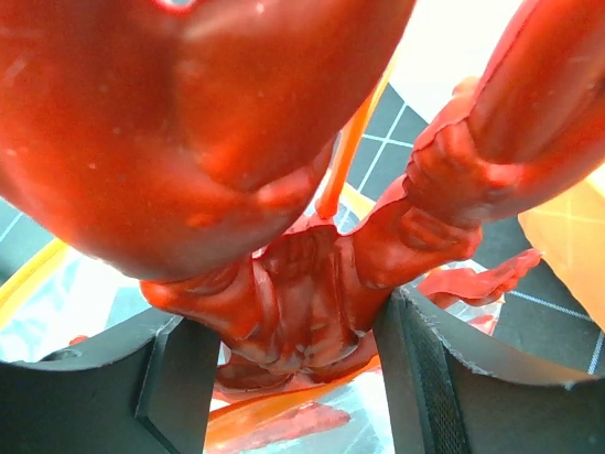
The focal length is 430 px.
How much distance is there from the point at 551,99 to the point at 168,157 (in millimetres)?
60

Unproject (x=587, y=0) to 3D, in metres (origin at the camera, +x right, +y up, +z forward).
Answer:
(0.038, 0.030, 0.057)

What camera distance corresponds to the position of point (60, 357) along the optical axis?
0.245 feet

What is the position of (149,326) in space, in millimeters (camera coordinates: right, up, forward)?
(-34, -22, 94)

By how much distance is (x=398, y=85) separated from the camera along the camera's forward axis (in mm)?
448

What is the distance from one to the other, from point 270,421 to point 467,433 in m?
0.10

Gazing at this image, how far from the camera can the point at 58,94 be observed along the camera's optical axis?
51 millimetres

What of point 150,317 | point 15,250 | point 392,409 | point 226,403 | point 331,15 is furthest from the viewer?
point 15,250

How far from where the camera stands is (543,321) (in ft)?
0.99

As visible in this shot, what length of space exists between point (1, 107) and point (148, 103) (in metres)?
0.02

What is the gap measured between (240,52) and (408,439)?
9.4cm

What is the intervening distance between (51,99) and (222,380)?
10.7 centimetres

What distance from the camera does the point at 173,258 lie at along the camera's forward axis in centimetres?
7.3

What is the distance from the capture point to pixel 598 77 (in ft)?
0.21

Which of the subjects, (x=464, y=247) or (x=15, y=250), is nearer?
(x=464, y=247)

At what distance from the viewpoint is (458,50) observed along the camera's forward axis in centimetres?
43.9

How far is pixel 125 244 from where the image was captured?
68mm

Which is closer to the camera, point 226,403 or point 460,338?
point 460,338

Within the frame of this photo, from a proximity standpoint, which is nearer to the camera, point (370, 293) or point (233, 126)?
point (233, 126)

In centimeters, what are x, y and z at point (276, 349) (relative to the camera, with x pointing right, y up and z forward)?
(-0.7, -3.4, 11.8)

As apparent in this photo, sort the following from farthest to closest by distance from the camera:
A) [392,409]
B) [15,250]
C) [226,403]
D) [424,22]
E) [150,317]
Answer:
[15,250] → [424,22] → [226,403] → [392,409] → [150,317]

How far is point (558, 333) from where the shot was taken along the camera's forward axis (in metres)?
0.29
